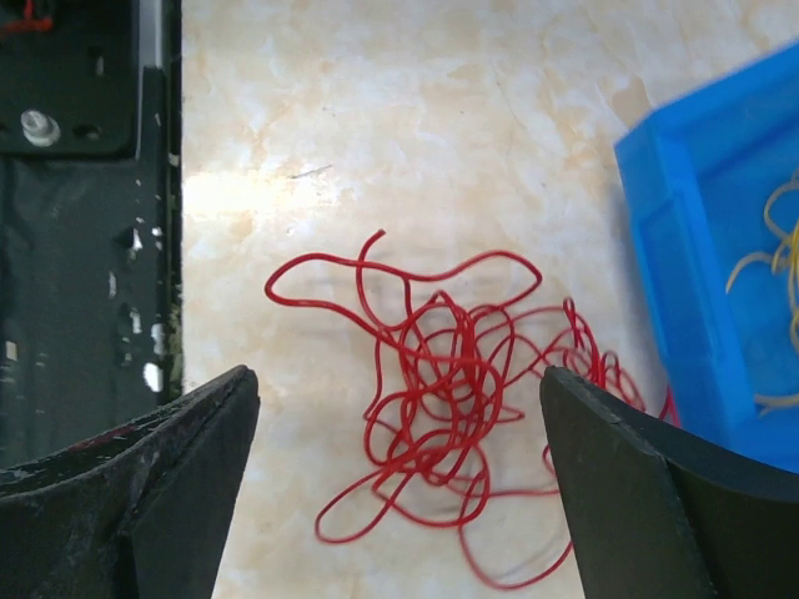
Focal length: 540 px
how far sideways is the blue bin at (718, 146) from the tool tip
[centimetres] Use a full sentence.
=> In the left-right direction, the blue bin at (718, 146) is displaced from the claw by 15.0 cm to the right.
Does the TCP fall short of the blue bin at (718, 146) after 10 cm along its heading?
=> Yes
